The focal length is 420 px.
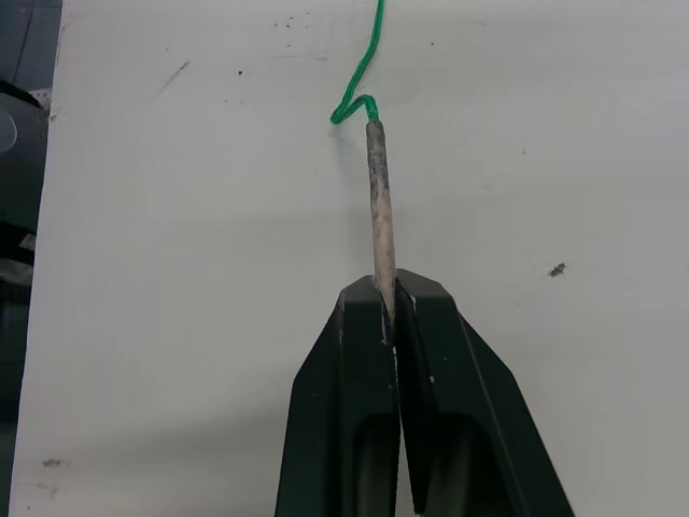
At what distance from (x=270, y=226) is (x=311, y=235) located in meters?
0.013

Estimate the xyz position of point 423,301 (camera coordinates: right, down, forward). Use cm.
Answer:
(1.4, 0.8, 7.5)

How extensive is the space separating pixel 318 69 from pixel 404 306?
0.116 meters

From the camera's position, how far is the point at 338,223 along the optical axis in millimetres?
137

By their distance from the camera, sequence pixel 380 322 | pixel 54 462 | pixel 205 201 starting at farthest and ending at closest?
pixel 205 201
pixel 54 462
pixel 380 322

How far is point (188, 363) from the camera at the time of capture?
11.8 centimetres

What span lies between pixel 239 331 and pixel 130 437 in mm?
39

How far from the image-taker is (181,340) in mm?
121

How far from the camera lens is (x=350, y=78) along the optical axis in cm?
16.0

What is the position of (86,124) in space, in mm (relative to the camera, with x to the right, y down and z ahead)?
(-90, -45, 146)

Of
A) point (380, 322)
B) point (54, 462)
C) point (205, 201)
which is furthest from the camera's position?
point (205, 201)

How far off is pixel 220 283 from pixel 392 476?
3.28 inches

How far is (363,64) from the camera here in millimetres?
161

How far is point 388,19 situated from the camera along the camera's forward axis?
17.3 centimetres

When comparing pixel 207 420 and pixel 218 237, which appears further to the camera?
pixel 218 237

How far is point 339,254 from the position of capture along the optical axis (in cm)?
13.3

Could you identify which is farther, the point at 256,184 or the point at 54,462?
the point at 256,184

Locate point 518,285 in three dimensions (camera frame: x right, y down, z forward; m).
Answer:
(0.056, 0.010, 0.136)

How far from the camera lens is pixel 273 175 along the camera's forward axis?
14.2cm

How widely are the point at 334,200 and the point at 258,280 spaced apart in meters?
0.036

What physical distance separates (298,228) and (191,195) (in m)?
0.037

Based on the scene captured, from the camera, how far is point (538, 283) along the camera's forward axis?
13.7cm

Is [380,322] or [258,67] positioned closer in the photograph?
[380,322]
